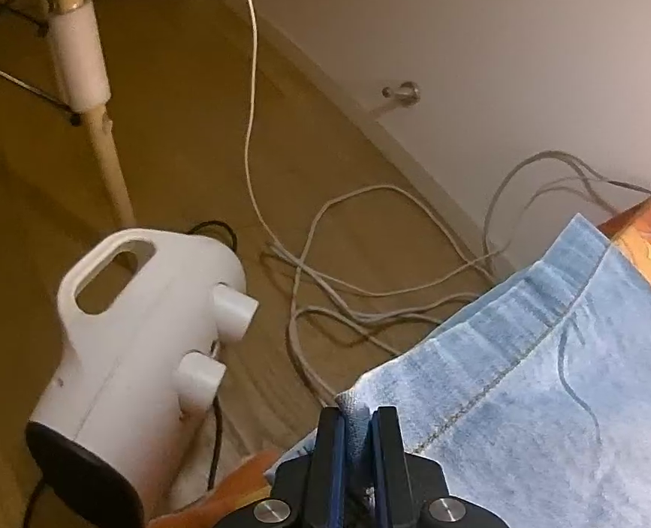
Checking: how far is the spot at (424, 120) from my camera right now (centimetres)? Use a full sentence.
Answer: The spot at (424, 120) appears at a camera distance of 80.2 centimetres.
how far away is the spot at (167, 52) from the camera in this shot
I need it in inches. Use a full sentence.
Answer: The estimated depth of the spot at (167, 52) from the camera is 35.2 inches.
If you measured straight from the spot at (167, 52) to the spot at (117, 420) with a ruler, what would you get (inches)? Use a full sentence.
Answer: The 3D distance between the spot at (167, 52) and the spot at (117, 420) comes to 35.5 inches.
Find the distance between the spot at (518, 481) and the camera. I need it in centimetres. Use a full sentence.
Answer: The spot at (518, 481) sits 13.5 centimetres from the camera.
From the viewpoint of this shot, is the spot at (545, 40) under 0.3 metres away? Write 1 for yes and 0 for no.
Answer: 0
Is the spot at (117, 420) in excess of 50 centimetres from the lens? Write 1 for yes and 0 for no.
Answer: 0
